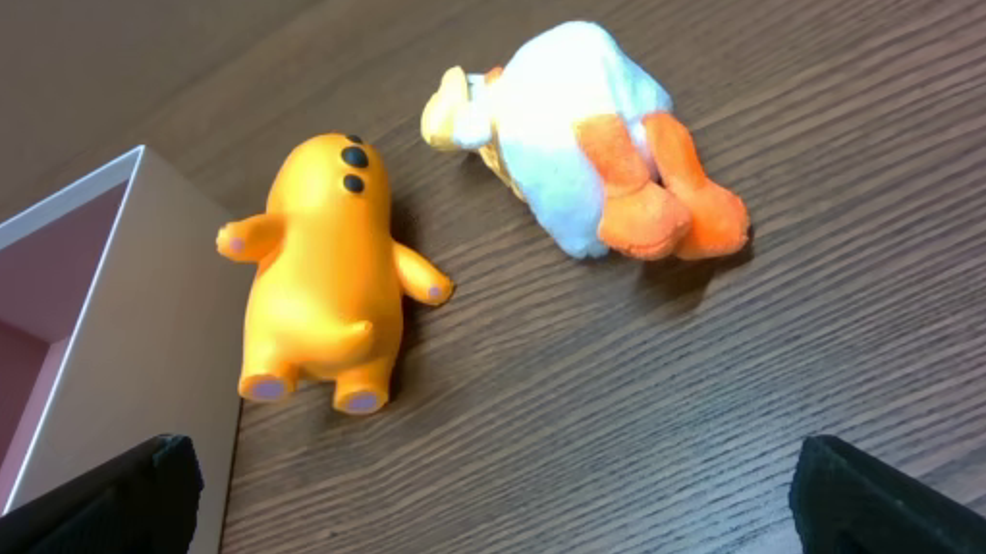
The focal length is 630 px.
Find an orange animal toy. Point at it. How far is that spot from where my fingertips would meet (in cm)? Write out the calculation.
Where the fingertips would meet: at (485, 472), depth: about 9.5 cm
Orange animal toy: at (334, 267), depth: about 25.7 cm
Ahead = object depth - fingertip depth = 25.7 - 9.5 = 16.2 cm
Right of the fingertips: about -6.2 cm
Down from the fingertips: about -2.5 cm
Straight-line distance = sqrt(ahead^2 + right^2 + down^2) = sqrt(16.2^2 + (-6.2)^2 + (-2.5)^2) = 17.5 cm
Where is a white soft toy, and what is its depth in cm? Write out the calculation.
Location: (572, 128)
Edge pixels: (541, 225), (655, 81)
Apparent span = sqrt((655 - 541)^2 + (225 - 81)^2) = 184 px
Real span: about 7.1 cm
Depth = focal length * real span / apparent span = 630 * 7.1 / 184 = 24.3 cm
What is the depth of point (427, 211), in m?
0.34
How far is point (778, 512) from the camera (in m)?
0.19
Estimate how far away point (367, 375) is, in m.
0.26
